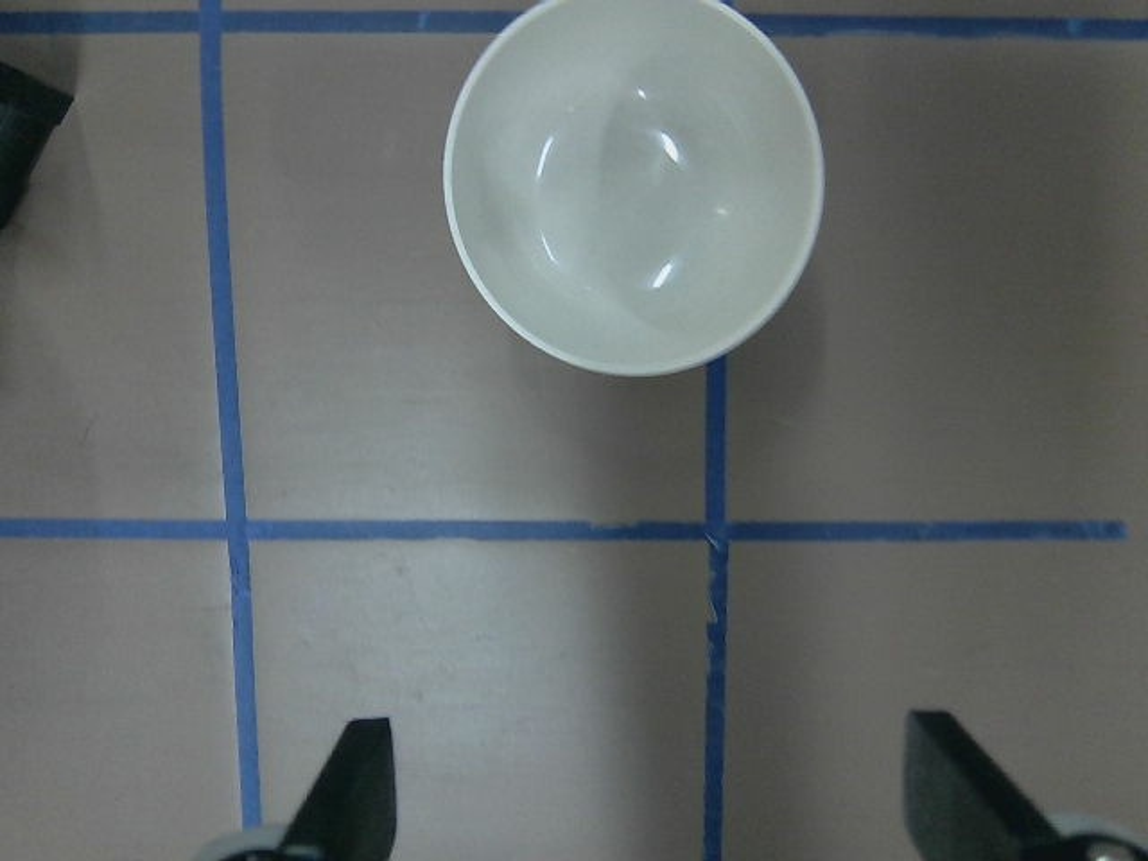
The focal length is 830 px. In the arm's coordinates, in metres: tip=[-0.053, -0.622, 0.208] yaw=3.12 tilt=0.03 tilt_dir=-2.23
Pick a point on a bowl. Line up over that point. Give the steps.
Bowl: at (635, 174)
Where the gripper would land: (598, 503)
Offset right in the picture: about 0.021 m
Offset up in the picture: about 0.159 m
Picture right, in the arm's axes = (cos(yaw), sin(yaw)) = (cos(3.12), sin(3.12)) = (-1.000, 0.022)
Picture up, in the arm's axes = (-sin(yaw), cos(yaw)) = (-0.022, -1.000)
Move = offset right * picture right + offset up * picture up = 0.021 * (-1.000, 0.022) + 0.159 * (-0.022, -1.000) = (-0.024, -0.159) m
Target = tip + move = (-0.053, -0.622) + (-0.024, -0.159) = (-0.077, -0.781) m
Distance to move = sqrt((-0.024)^2 + (-0.159)^2) = 0.161 m
Lined up before moving (within 0.02 m)? 0.161 >= 0.02, so no
